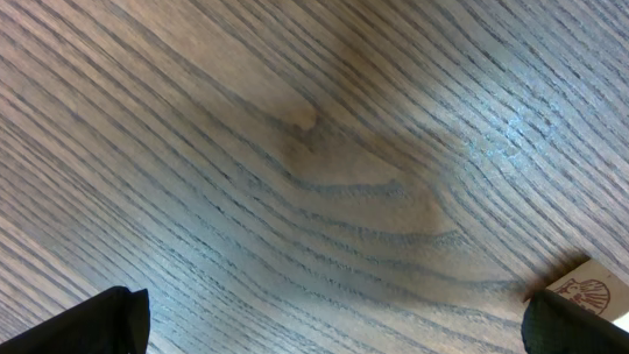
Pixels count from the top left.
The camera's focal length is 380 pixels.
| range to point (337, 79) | 134 millimetres |
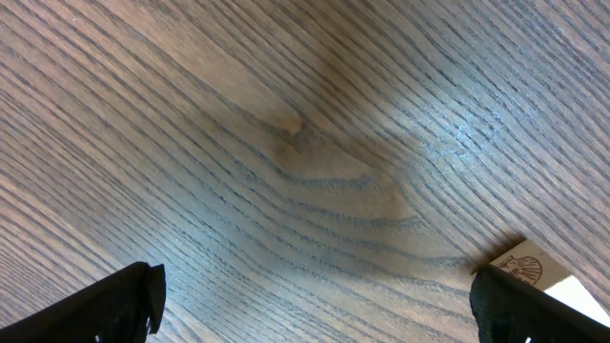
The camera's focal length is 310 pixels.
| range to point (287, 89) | 135 millimetres |
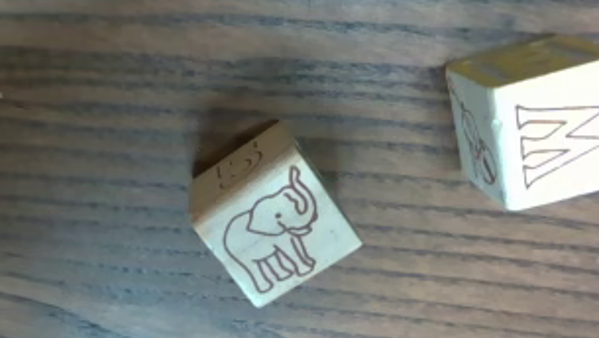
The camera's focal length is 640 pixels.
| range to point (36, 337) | 185 millimetres |
